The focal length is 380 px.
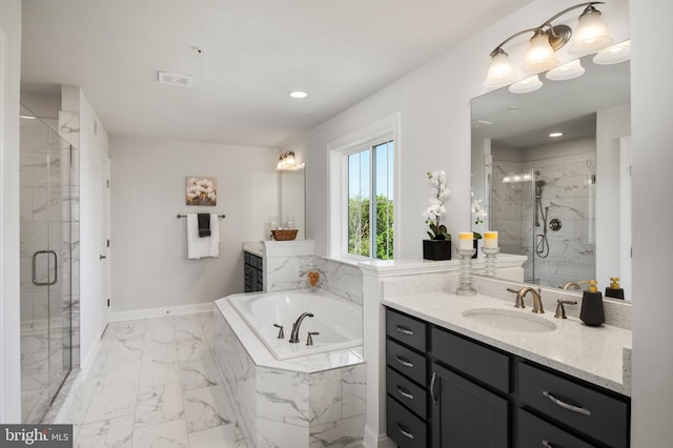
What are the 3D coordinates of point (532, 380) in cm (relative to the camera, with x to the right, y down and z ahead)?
(67, 53, 129)

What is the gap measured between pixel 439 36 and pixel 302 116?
6.37ft

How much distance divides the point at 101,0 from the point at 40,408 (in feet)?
7.68

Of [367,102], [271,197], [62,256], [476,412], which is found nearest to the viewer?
[476,412]

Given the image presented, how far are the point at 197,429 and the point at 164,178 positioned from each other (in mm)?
3554

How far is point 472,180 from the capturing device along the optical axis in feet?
7.55

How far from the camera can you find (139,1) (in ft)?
6.19

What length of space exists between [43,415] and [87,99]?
252 cm

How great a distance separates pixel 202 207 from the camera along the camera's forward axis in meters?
5.24

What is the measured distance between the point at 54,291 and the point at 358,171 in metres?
2.70

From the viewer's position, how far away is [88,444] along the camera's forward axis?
220cm

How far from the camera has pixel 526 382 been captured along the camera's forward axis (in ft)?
4.31

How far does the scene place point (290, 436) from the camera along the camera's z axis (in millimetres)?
2070

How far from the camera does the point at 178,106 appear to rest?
362 centimetres

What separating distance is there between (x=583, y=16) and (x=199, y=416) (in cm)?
305

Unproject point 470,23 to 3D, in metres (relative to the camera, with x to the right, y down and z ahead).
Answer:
(0.75, -1.12, 2.12)

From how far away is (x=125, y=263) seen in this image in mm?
4879

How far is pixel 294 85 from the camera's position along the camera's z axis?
3.05m

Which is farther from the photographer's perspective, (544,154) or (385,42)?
(385,42)

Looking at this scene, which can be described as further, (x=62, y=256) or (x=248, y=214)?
(x=248, y=214)

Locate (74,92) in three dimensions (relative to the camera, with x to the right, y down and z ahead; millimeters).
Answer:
(-2114, -1064, 3061)

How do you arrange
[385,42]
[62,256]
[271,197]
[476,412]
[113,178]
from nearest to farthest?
[476,412], [385,42], [62,256], [113,178], [271,197]

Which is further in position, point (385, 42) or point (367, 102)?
point (367, 102)
